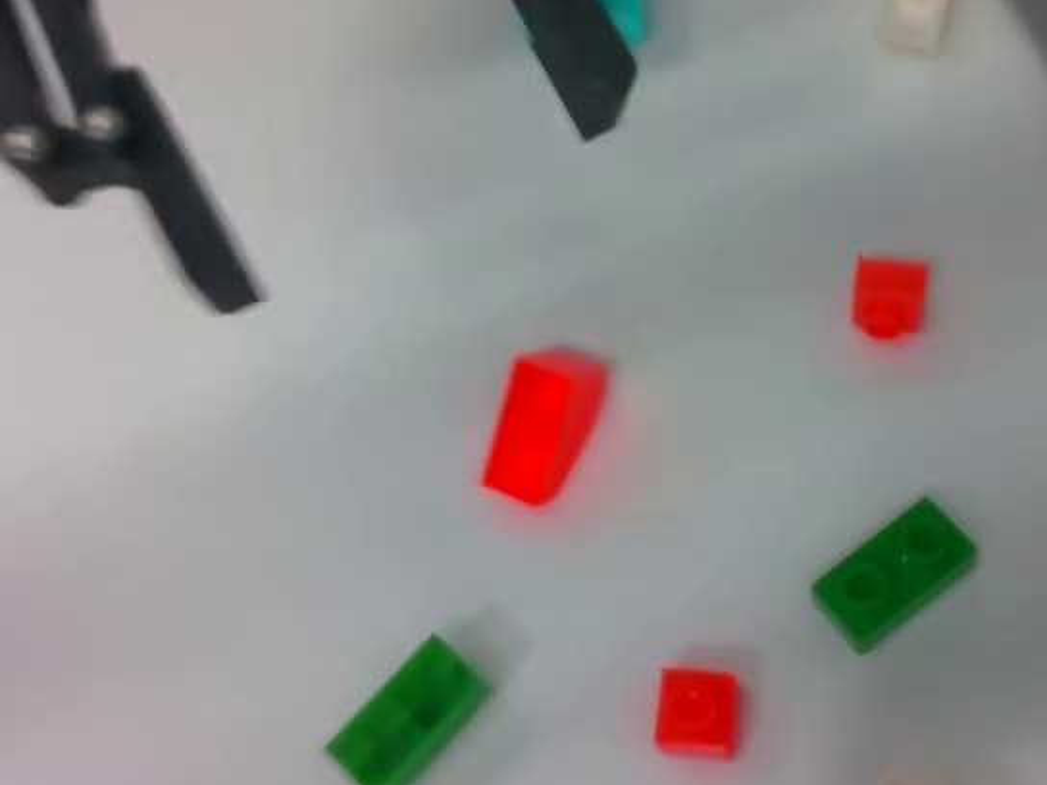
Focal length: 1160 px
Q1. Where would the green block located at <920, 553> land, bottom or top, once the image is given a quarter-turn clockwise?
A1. bottom

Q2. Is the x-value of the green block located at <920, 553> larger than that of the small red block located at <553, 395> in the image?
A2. yes

